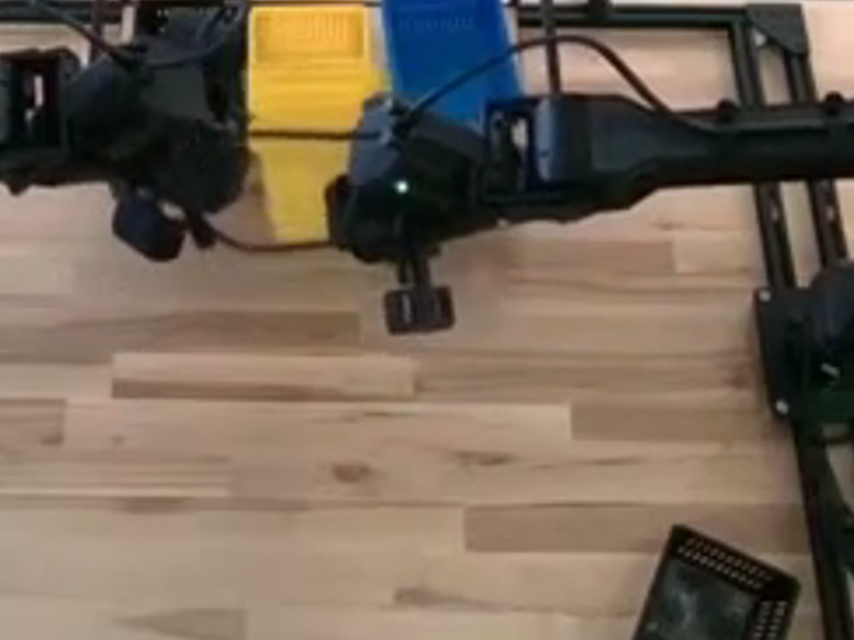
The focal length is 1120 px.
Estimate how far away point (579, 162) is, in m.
0.690
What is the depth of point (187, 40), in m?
0.813
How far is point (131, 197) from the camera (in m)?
0.859
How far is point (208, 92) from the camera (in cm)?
83.6
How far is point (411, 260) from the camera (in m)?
0.848
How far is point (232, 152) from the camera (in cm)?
77.5
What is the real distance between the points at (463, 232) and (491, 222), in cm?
3.3
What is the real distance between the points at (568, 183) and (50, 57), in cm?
34.3
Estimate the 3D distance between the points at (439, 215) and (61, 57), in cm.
28.1
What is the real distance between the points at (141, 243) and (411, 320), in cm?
21.3
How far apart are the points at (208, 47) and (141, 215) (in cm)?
14.3
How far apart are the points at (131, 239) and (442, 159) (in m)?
0.271
